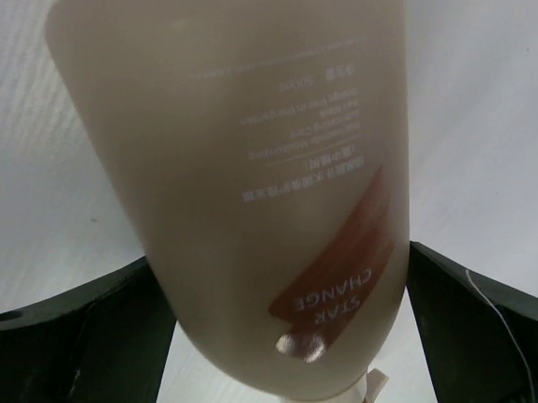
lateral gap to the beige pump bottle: 1.0cm to the left
